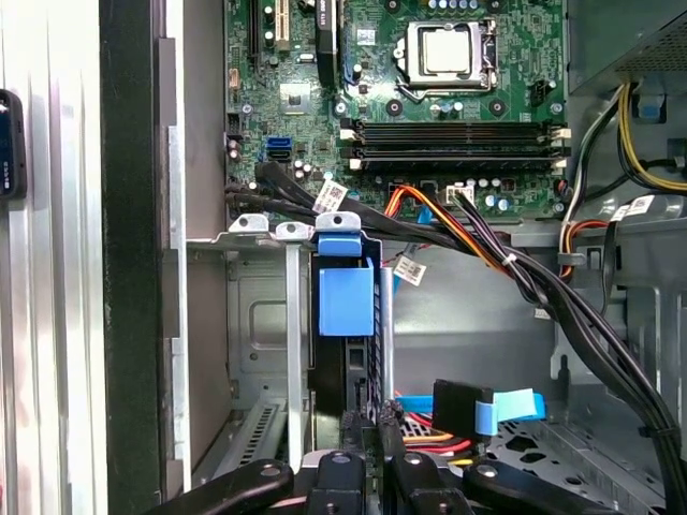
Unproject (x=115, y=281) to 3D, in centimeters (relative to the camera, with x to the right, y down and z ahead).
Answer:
(-7.8, 0.7, 14.4)

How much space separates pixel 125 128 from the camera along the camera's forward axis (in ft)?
0.473

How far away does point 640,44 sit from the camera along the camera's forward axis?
24.4cm

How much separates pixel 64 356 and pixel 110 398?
21.7cm

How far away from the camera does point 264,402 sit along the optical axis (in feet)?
1.009

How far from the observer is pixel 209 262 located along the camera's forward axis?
0.878 feet

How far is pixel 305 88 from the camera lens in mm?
301

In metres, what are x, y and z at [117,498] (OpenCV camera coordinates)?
(-0.078, 0.082, 0.145)

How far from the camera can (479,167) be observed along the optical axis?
29.1cm

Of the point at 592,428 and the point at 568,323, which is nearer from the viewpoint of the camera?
the point at 568,323

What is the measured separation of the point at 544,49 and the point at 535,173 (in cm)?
9.0

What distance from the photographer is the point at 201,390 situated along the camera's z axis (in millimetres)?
231

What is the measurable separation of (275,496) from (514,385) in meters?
0.272

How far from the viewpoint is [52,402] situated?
12.49 inches

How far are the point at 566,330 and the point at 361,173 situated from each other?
0.165m

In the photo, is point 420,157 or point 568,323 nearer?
point 568,323

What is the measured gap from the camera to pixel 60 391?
0.317m

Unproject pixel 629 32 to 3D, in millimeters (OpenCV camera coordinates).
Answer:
(171, -137, 251)

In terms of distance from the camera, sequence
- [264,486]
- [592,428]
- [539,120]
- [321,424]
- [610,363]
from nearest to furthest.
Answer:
[264,486] → [321,424] → [610,363] → [592,428] → [539,120]

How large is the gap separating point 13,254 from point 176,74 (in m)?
0.256

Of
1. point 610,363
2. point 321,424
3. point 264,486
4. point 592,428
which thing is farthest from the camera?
point 592,428

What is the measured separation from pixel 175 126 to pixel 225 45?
0.184 metres
